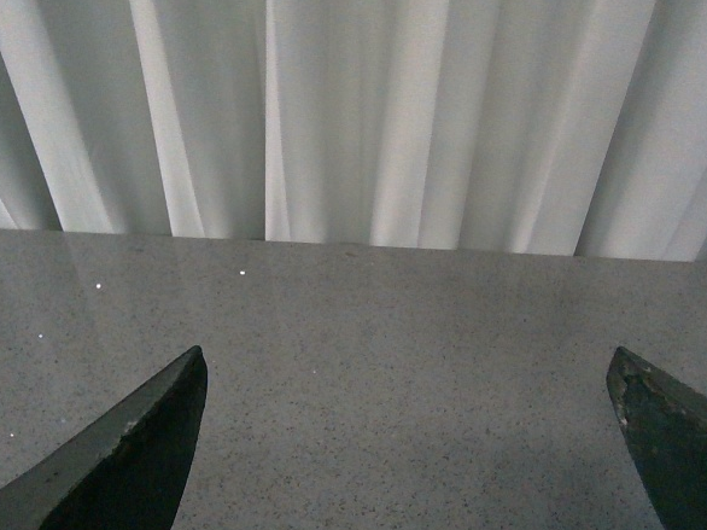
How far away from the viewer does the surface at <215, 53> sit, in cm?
It's about 56.2 cm away.
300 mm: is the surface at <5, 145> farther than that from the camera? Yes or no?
yes
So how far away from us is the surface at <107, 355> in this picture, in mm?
I'd estimate 478 mm.
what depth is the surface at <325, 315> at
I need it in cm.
Close to 54.7 cm.
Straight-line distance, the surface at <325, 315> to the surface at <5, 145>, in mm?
Around 477 mm.
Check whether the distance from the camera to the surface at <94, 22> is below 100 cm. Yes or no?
yes
